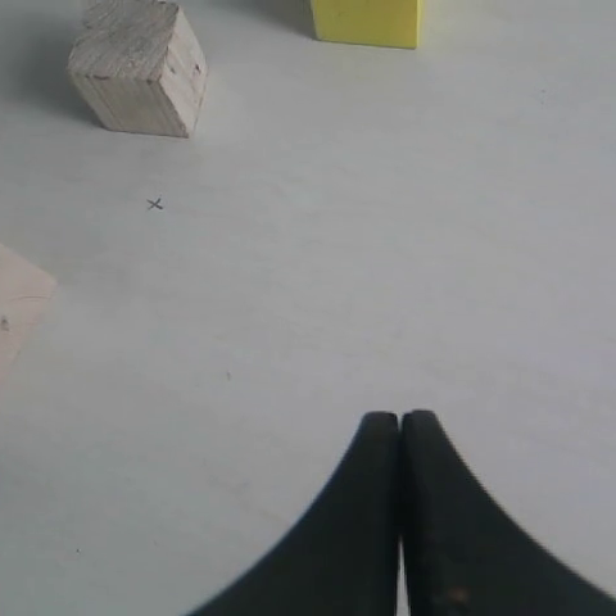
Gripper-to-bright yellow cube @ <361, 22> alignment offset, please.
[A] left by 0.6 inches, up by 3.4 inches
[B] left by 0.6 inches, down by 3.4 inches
[A] left by 0.6 inches, up by 3.4 inches
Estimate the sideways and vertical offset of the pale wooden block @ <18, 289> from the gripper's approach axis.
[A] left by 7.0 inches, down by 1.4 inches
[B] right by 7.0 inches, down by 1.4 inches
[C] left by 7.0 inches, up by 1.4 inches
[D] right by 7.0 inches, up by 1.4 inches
[A] left by 7.0 inches, down by 1.4 inches
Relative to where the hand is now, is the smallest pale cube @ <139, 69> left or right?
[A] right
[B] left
[B] left
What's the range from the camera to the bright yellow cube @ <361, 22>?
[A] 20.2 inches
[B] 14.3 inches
[B] 14.3 inches
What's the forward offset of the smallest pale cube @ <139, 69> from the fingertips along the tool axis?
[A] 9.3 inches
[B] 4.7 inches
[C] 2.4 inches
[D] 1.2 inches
[A] 9.3 inches
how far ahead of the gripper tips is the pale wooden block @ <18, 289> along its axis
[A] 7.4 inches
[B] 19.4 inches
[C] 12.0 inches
[A] 7.4 inches
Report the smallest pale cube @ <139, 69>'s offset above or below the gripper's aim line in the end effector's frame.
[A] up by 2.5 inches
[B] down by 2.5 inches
[A] up by 2.5 inches
